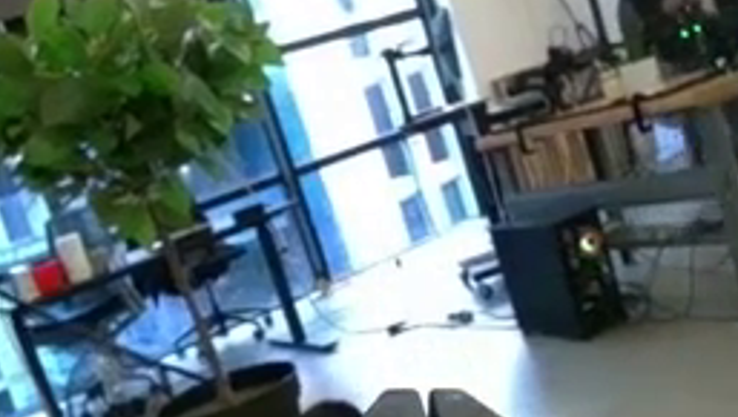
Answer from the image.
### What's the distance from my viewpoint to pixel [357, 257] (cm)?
roughly 532 centimeters

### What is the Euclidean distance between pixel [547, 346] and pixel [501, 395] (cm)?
roughly 43 centimeters

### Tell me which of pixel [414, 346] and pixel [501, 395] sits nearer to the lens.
pixel [501, 395]

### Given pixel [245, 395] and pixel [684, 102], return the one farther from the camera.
pixel [684, 102]

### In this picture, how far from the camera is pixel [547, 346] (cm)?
roughly 371 centimeters

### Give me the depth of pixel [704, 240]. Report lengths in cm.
roughly 360 centimeters

